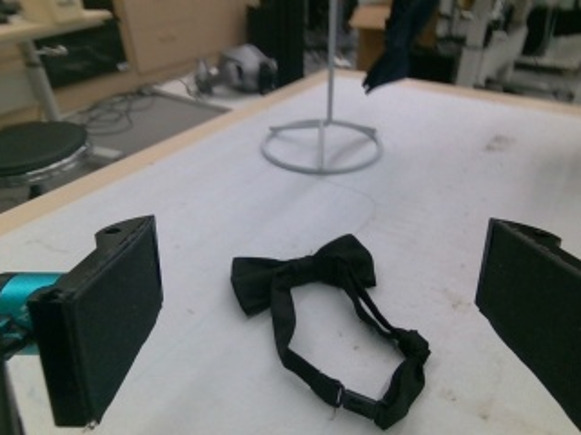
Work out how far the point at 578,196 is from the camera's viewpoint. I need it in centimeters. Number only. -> 36.2
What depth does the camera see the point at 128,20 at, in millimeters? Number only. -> 2447
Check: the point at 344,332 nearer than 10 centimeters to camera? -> No.
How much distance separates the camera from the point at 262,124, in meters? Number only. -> 0.512
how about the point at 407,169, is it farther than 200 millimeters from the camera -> Yes.
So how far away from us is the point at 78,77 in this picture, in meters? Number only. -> 2.369
